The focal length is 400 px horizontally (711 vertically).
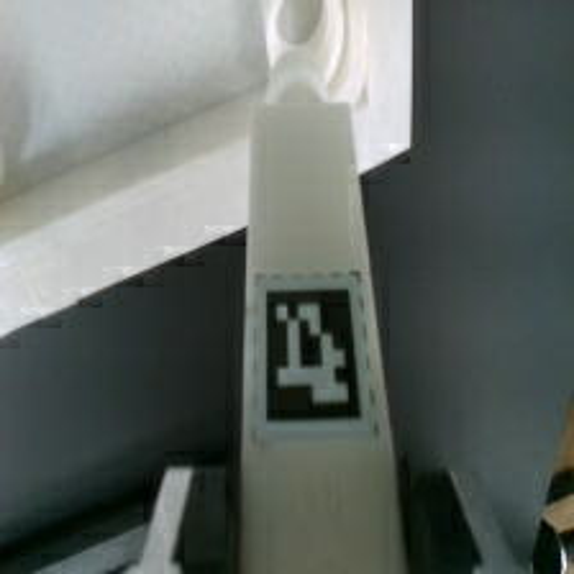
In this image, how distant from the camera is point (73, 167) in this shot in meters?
0.206

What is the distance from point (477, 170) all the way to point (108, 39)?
8.18 inches

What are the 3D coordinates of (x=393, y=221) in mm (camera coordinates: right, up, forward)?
(64, 21, 252)

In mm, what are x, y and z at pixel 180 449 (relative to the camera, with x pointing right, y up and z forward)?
(-82, -70, 303)

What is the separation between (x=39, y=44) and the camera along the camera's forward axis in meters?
0.183

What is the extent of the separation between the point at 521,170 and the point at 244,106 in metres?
0.174

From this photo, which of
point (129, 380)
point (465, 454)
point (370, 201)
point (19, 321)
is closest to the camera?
point (19, 321)

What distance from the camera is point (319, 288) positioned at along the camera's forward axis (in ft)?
0.287

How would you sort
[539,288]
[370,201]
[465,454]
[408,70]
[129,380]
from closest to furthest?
1. [408,70]
2. [370,201]
3. [129,380]
4. [539,288]
5. [465,454]

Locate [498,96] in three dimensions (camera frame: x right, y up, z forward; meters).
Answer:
(0.117, 0.059, 0.230)

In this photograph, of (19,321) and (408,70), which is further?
(19,321)

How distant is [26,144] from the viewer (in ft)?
0.653

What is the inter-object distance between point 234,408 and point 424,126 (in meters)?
0.168

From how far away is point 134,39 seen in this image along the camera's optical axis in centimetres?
18.8

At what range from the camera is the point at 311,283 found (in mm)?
88

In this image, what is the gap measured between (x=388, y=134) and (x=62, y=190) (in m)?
0.160

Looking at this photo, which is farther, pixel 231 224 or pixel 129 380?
pixel 129 380

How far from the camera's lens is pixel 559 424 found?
362mm

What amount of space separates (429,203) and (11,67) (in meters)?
0.225

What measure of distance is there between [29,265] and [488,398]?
0.324 metres

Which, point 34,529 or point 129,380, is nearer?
point 129,380

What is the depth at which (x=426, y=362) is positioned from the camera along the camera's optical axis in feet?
1.004

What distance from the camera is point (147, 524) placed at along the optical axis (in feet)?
1.005
